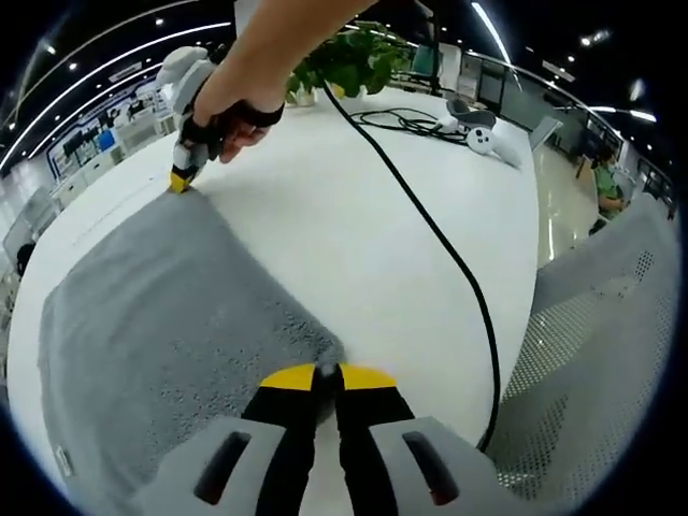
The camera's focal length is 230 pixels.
[request] Where in the image can you see a grey towel?
[reply] (161, 333)
[request] Please report the distance between the lens and the white table near (355, 237). (in millimetres)
[reply] roughly 202 mm
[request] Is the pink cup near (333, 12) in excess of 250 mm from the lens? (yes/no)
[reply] There isn't a pink cup in this view.
[request] I need to know which is nearer the camera, the point at (214, 324) or the point at (503, 214).
[reply] the point at (214, 324)
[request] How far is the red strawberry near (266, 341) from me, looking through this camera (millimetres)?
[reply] I don't see a red strawberry.
